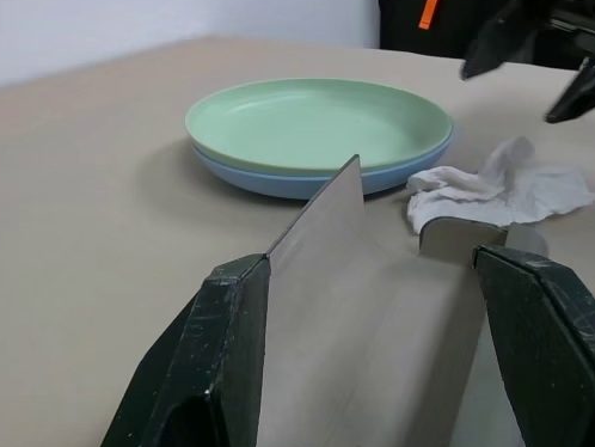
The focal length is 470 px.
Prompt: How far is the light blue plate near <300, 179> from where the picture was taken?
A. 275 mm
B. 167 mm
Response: A.

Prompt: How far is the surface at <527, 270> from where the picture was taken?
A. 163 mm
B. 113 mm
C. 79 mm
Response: C.

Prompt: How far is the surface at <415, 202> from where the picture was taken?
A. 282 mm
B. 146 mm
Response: A.

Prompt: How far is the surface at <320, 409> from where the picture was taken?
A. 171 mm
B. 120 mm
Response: A.

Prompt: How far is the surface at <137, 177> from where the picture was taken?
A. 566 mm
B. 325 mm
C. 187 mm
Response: B.

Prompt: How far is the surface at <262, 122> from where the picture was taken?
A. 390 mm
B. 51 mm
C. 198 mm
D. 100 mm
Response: A.

